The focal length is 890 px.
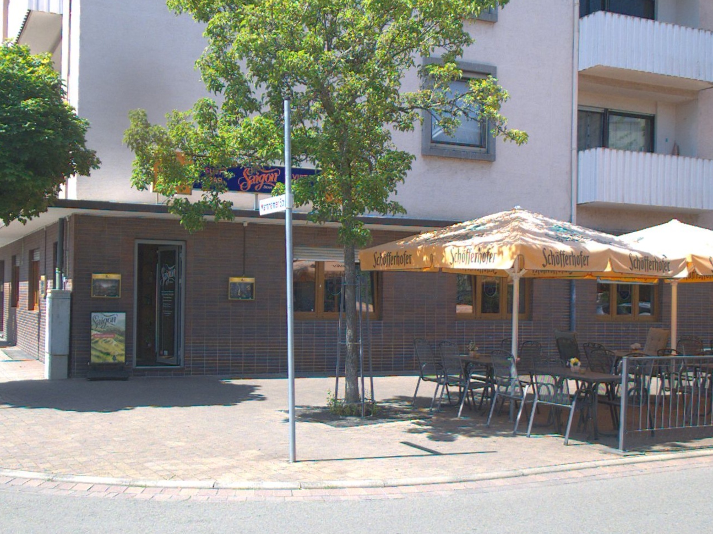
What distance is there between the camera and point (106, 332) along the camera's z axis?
14861 mm

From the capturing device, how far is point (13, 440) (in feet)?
31.7

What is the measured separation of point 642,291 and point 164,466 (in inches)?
607

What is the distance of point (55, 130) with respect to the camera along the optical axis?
12.2 meters

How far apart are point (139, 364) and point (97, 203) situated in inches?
118

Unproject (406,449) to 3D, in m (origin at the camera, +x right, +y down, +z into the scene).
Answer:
(0.53, 1.89, 9.66)

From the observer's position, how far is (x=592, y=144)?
22187 millimetres

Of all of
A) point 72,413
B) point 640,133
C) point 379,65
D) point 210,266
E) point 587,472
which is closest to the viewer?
point 587,472

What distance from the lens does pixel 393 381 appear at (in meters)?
15.7

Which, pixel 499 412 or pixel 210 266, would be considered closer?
pixel 499 412

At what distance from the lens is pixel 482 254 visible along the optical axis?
10394 mm

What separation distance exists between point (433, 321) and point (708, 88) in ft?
29.9

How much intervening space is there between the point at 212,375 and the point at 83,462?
734cm

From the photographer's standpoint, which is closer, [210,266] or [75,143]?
[75,143]

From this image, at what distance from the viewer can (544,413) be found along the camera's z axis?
12551 mm

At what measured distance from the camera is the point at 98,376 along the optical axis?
14.8 meters

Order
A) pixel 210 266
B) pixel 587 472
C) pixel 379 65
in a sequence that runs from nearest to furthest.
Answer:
pixel 587 472, pixel 379 65, pixel 210 266

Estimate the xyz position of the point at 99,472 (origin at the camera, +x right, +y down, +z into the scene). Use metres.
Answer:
(-2.42, 1.85, 8.22)

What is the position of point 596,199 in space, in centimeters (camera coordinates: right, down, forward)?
(514, -139, 1959)

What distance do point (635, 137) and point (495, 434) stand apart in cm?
1370

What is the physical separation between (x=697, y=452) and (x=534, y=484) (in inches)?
107

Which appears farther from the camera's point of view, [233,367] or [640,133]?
[640,133]

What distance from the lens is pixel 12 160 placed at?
465 inches
